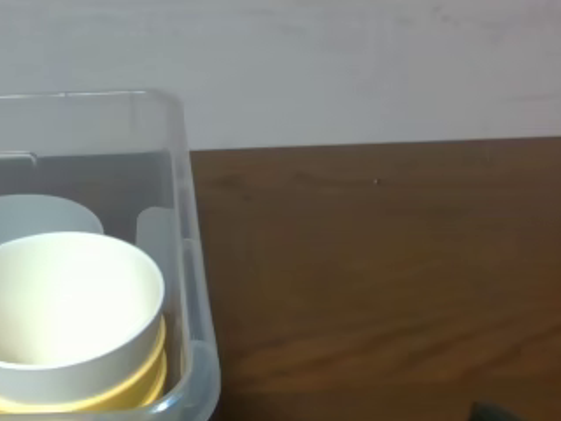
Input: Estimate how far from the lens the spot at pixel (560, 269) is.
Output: I'd say 463 millimeters.
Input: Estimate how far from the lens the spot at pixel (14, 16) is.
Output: I'd say 508 millimeters.
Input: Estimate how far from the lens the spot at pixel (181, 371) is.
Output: I'd say 168 millimeters.
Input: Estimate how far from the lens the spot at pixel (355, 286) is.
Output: I'd say 426 millimeters.
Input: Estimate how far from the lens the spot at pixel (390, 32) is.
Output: I'd say 600 millimeters.
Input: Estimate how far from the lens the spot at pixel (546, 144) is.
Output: I'd say 679 millimeters.
